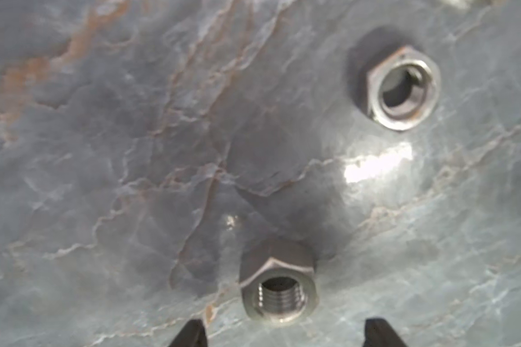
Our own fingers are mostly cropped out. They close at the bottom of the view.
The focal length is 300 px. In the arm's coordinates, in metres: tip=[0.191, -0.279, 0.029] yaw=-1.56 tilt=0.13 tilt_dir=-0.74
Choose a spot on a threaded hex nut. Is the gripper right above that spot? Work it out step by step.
Threaded hex nut: at (278, 291)
Going straight down, the gripper lands at: (279, 308)
Error right in the picture ≈ 0.000 m
Error up in the picture ≈ 0.004 m
Picture right, in the arm's axes = (cos(yaw), sin(yaw)) = (cos(-1.56), sin(-1.56)) = (0.011, -1.000)
Picture up, in the arm's axes = (-sin(yaw), cos(yaw)) = (1.000, 0.011)
Move = error right × picture right + error up × picture up = 0.000 × (0.011, -1.000) + 0.004 × (1.000, 0.011) = (0.004, 0.000) m
New position = tip + move = (0.191, -0.279) + (0.004, 0.000) = (0.195, -0.279) m
Distance to move = √(0.004² + 0.000²) = 0.004 m
Lined up (within 0.02 m)? 0.004 < 0.02, so yes
